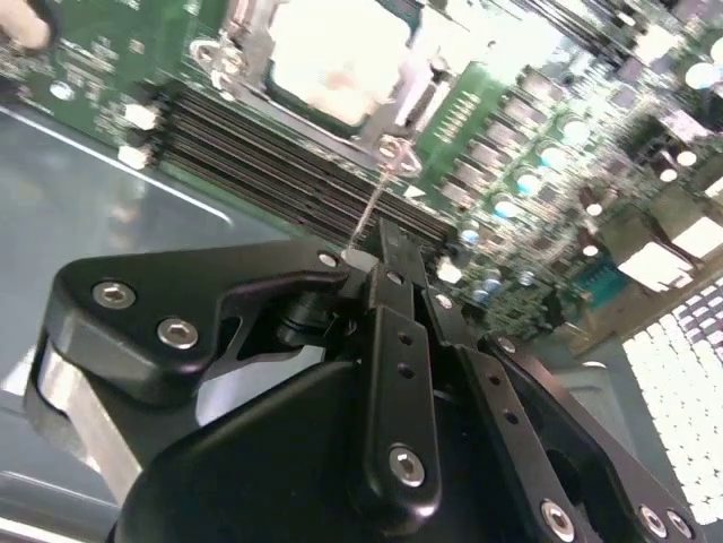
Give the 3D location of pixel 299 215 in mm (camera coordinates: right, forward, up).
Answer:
(-29, 220, 26)

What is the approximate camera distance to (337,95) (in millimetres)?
174

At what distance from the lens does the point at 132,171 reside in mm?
209

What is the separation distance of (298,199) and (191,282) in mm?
135

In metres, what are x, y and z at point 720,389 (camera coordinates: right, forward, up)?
(0.126, 0.154, -0.042)

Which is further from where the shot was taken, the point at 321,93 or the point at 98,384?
the point at 321,93

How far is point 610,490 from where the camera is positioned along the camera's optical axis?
0.283ft

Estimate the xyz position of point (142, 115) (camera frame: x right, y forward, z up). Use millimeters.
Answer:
(-88, 179, 61)

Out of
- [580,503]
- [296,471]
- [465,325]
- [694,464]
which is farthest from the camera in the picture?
[694,464]

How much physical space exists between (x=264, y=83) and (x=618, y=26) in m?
0.13

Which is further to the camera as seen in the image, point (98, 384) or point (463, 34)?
point (463, 34)

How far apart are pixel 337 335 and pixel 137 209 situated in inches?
5.49

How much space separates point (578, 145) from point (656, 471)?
12.7 cm

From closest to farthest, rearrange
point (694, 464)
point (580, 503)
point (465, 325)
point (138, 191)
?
point (580, 503), point (465, 325), point (694, 464), point (138, 191)

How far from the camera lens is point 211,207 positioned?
8.57 inches

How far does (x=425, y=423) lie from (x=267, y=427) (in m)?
0.03

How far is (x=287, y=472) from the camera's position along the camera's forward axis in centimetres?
6.3

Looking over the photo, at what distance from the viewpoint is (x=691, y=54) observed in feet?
0.51

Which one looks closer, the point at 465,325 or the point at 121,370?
the point at 121,370

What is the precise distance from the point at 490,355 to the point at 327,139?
0.389 feet

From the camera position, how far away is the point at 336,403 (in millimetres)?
79

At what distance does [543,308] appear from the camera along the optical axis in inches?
9.30

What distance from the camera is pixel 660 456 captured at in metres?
0.16
